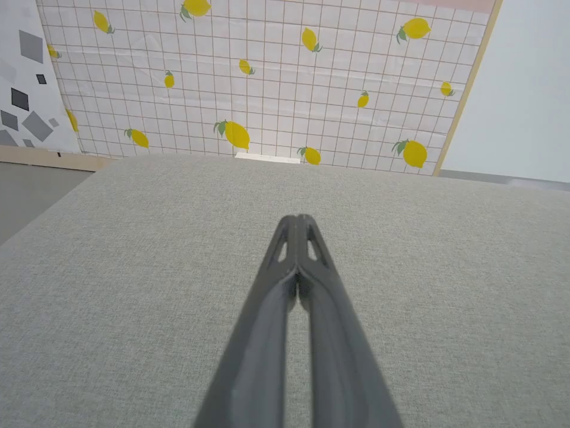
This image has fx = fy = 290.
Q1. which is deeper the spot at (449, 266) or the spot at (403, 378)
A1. spot at (449, 266)

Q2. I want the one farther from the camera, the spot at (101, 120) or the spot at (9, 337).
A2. spot at (101, 120)

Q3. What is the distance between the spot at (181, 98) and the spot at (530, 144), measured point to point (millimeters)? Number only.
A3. 1213

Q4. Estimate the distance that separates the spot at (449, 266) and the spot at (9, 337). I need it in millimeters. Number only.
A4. 366

